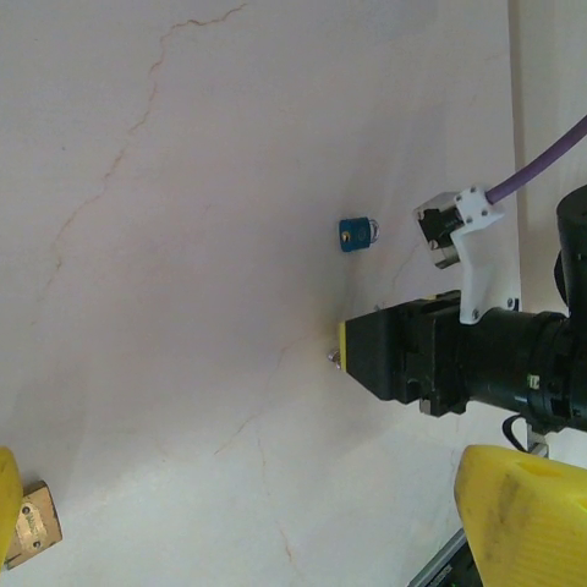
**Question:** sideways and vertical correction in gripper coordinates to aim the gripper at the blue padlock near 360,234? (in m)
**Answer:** 0.095 metres right and 0.045 metres down.

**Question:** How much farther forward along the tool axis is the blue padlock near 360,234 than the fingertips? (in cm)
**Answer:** 27.7 centimetres.

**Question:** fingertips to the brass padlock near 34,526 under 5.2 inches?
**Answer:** Nope.

